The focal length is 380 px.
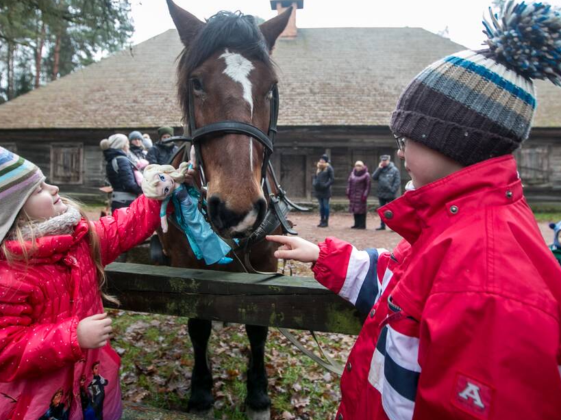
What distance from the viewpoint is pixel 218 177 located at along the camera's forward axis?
1.84 m

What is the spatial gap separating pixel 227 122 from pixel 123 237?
0.80 meters

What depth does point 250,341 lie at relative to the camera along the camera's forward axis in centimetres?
273

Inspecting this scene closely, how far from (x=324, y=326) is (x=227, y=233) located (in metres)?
0.63

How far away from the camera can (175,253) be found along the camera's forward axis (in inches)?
103

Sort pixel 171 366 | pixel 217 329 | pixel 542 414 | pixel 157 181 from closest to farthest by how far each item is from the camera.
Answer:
pixel 542 414, pixel 157 181, pixel 171 366, pixel 217 329

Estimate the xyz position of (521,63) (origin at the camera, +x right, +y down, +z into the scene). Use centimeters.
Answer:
(64, -39, 105)

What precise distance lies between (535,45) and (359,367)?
3.49 feet

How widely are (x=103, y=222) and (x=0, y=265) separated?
551 millimetres

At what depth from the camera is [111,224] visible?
6.23 feet

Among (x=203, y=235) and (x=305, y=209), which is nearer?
(x=203, y=235)

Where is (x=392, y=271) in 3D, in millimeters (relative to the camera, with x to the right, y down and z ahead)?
(400, 221, 1406)

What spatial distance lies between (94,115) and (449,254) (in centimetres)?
1886

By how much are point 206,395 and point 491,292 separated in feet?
7.88

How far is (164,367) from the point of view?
3.44 metres

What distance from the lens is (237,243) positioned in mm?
2280

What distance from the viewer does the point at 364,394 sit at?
3.99 feet

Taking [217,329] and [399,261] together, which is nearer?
[399,261]

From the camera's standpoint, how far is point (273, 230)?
262 cm

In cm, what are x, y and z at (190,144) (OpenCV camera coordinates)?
(-61, -44, 250)

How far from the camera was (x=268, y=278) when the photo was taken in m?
1.91

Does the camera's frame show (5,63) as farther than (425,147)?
Yes

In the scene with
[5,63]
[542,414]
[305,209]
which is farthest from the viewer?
[5,63]
